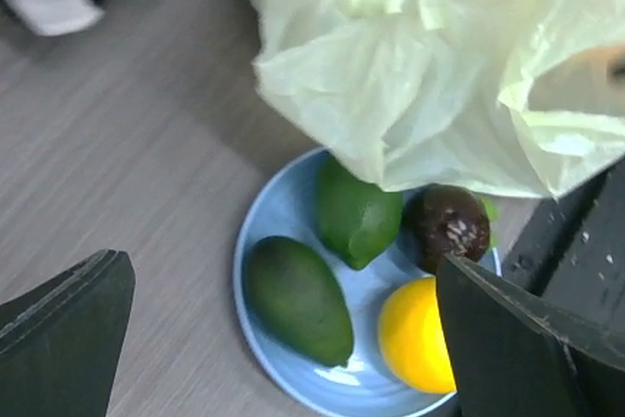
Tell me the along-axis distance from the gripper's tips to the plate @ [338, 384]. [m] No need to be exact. 0.07m
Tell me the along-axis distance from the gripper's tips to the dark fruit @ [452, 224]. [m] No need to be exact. 0.15m
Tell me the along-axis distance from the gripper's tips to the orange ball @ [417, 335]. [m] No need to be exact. 0.08m
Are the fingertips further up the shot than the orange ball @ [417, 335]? Yes
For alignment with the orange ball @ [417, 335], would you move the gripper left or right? Right
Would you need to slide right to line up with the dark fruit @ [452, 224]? Yes
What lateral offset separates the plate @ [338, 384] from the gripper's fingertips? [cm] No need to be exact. Right: 3cm
